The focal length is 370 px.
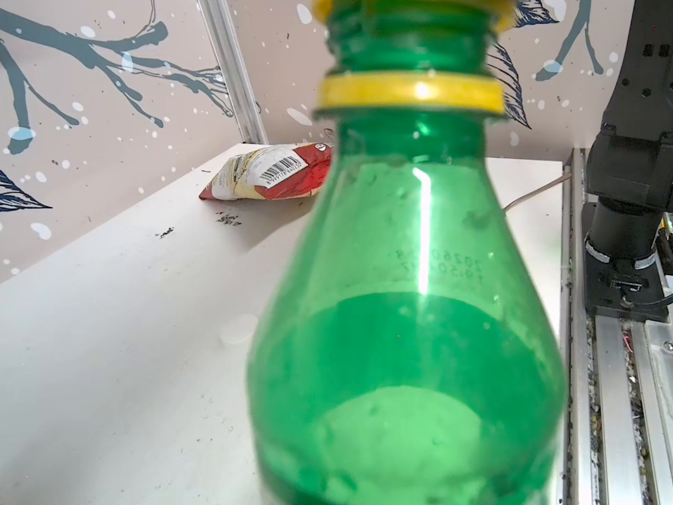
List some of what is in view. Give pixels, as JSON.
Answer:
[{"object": "green bottle", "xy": [409, 326]}]

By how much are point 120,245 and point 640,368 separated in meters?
0.68

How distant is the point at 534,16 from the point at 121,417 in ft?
2.33

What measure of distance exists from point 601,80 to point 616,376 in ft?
1.56

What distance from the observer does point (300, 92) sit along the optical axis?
0.84 m

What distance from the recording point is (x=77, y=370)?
427mm

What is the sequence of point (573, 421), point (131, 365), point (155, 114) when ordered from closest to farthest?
1. point (573, 421)
2. point (131, 365)
3. point (155, 114)

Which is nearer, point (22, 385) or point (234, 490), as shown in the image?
point (234, 490)

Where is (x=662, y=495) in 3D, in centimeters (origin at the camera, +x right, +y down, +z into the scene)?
(21.4, 15.0, 21.0)

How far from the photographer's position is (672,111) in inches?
9.64

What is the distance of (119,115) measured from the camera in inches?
28.90

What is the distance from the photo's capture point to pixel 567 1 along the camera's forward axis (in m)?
0.50

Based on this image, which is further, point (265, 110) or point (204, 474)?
point (265, 110)

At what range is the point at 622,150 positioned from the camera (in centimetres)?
28.6

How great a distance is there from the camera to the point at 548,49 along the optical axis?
545mm

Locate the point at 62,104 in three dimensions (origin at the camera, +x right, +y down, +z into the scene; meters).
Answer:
(-0.418, -0.218, 0.666)

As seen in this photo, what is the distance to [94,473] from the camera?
32.8cm

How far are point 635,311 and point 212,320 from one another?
17.30 inches
